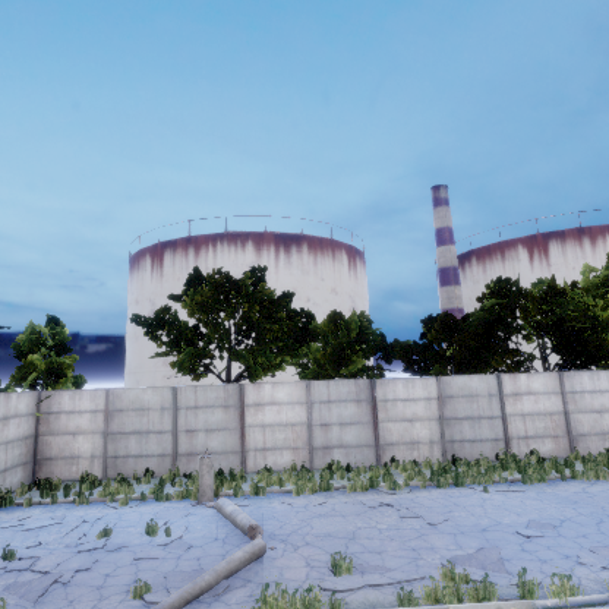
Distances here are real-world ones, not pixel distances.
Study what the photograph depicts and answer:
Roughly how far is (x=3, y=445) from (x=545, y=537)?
17.6 m

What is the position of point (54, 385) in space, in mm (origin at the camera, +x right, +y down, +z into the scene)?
(-11440, 3663, 21062)

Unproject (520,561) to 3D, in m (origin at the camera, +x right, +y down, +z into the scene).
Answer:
(4.44, 5.30, 10.26)

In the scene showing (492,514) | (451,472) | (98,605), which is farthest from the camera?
(451,472)

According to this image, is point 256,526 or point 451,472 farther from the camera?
point 451,472

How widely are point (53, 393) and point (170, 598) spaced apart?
14542 millimetres

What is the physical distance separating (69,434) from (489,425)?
18.2 metres

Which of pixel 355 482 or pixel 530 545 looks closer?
pixel 530 545

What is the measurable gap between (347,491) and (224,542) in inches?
229

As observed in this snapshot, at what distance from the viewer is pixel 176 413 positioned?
793 inches

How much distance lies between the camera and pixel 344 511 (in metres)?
14.2

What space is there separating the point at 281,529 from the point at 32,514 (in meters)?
8.19

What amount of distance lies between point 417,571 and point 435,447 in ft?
38.7

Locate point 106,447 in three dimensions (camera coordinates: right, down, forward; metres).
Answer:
(-8.44, 5.98, 19.77)

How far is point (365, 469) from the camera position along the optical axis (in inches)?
770

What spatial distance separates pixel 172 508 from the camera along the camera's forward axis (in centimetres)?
1498

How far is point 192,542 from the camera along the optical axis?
38.8ft

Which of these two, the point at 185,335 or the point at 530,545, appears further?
the point at 185,335

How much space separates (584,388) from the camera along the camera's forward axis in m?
22.2

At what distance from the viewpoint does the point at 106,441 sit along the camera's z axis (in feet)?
65.0

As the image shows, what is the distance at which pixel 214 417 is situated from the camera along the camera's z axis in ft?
66.7

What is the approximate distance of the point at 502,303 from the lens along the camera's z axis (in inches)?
1047

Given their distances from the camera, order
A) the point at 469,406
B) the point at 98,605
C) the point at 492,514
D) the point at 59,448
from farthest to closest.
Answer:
the point at 469,406, the point at 59,448, the point at 492,514, the point at 98,605
